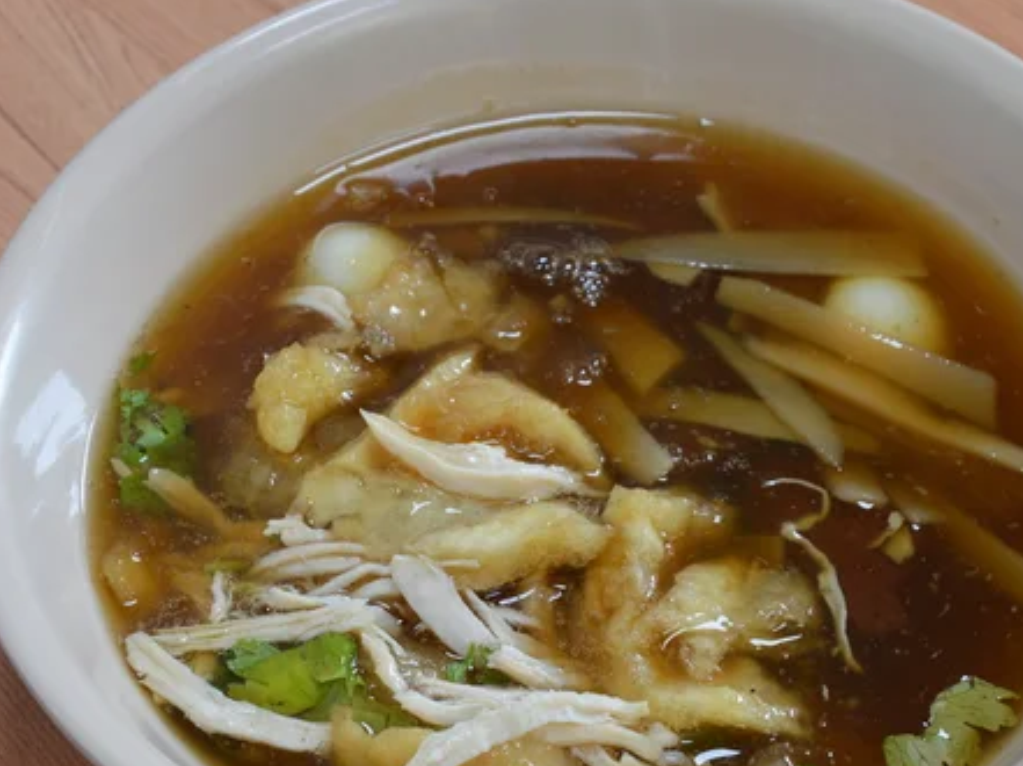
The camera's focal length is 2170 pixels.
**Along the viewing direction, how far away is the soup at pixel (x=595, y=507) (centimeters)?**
34.4

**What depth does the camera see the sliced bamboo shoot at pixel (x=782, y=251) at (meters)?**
0.377

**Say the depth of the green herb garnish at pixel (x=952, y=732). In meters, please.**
0.319

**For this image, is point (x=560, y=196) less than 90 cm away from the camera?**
yep

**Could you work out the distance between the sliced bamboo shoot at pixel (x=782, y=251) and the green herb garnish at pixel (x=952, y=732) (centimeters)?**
9.8

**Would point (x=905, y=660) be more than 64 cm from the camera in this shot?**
nope

